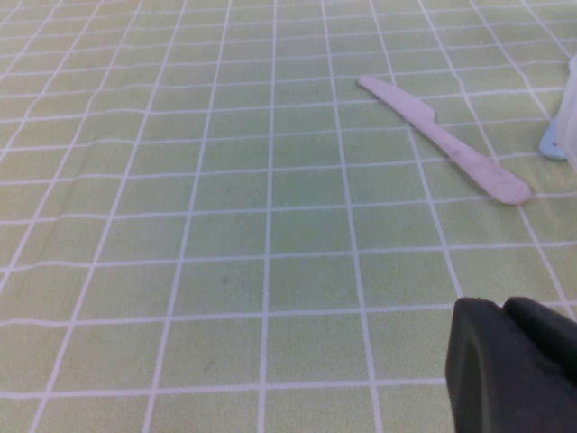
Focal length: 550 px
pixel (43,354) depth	28.0 centimeters
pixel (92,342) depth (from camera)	28.2 centimeters
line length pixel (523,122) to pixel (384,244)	16.0 centimeters
